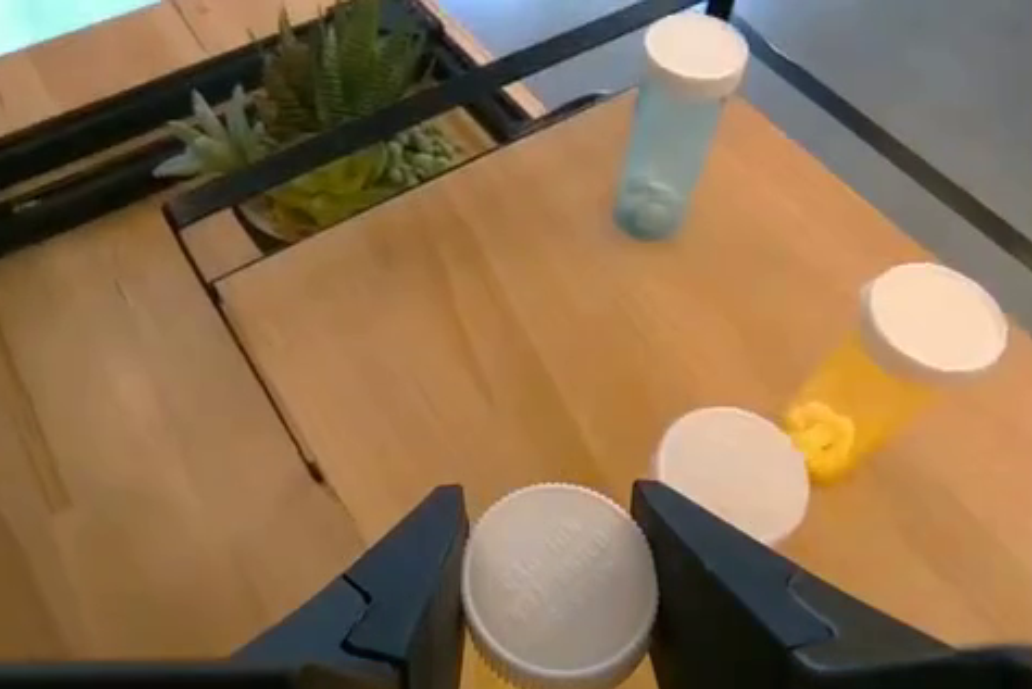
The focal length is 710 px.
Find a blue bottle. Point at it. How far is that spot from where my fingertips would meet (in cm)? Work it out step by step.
Where the fingertips would meet: pixel (556, 511), depth ~ 10.9 cm
Blue bottle: pixel (698, 51), depth ~ 17.4 cm
Ahead = object depth - fingertip depth = 17.4 - 10.9 = 6.5 cm
Right of the fingertips ~ 4.2 cm
Down from the fingertips ~ -10.3 cm
Total distance = sqrt(ahead**2 + right**2 + down**2) = sqrt(6.5**2 + 4.2**2 + (-10.3)**2) = 12.9 cm
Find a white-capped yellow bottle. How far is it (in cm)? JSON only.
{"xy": [930, 337], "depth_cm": 13.5}
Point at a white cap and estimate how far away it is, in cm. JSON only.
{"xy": [557, 555], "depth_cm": 9.1}
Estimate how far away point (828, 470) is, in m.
0.18
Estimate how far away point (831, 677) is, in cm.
5.4
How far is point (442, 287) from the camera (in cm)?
21.6
